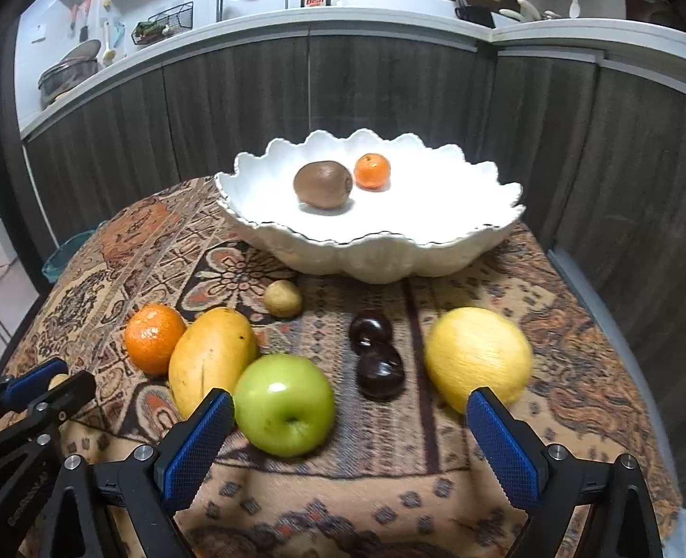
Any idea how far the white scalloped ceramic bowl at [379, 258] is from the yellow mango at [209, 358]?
Approximately 10.7 centimeters.
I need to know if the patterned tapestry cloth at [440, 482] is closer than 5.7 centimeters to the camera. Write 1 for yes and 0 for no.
0
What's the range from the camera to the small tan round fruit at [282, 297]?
19.2 centimeters or so.
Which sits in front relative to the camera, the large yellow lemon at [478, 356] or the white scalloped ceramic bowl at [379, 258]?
The large yellow lemon, by the look of it.
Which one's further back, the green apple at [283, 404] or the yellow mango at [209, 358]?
The yellow mango, by depth.
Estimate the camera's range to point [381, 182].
Roughly 34.1 centimeters.
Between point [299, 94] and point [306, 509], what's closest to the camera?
It's point [306, 509].
